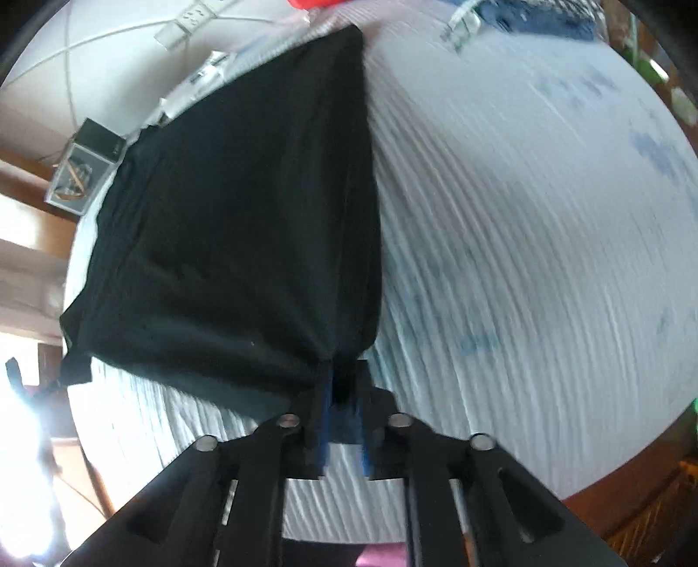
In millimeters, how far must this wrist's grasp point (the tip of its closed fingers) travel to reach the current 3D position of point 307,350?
40

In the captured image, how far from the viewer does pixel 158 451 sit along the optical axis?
0.217 metres

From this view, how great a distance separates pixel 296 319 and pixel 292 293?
18 millimetres

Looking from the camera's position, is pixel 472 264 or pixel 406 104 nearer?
pixel 472 264

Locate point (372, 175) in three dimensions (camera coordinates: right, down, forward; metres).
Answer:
(0.020, -0.085, 0.177)

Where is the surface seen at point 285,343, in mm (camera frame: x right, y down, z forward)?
(-38, 32, 167)

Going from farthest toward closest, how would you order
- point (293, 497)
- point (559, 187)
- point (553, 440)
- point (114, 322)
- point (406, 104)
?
point (114, 322)
point (406, 104)
point (293, 497)
point (559, 187)
point (553, 440)

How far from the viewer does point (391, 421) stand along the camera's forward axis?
3.07 inches

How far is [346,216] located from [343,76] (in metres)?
0.176

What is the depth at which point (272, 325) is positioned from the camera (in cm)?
17.4

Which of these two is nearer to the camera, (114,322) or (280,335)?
(280,335)

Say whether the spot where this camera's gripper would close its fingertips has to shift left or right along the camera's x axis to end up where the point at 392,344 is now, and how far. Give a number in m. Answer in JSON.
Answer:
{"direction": "right", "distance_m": 0.027}

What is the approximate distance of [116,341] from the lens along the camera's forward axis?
9.36 inches

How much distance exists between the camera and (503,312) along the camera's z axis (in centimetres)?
13.5

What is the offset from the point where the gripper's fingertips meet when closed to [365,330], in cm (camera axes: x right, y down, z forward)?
(1.2, -1.5, 3.1)

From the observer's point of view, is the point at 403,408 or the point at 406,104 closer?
the point at 403,408

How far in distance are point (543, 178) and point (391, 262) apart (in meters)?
0.129

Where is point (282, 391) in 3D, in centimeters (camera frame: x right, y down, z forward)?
(-4.0, 6.2, 16.0)

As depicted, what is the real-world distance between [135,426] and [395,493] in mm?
335

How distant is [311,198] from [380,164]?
0.187ft

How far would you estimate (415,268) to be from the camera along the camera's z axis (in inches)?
6.26

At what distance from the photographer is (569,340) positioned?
0.116 m

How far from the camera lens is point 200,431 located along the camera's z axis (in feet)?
0.646

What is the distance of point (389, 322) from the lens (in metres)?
0.159

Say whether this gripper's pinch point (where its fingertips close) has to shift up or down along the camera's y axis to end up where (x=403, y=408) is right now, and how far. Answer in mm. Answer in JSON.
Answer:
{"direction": "down", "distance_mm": 31}

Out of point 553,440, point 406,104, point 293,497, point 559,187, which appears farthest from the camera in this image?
point 406,104

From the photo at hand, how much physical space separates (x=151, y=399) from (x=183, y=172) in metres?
0.277
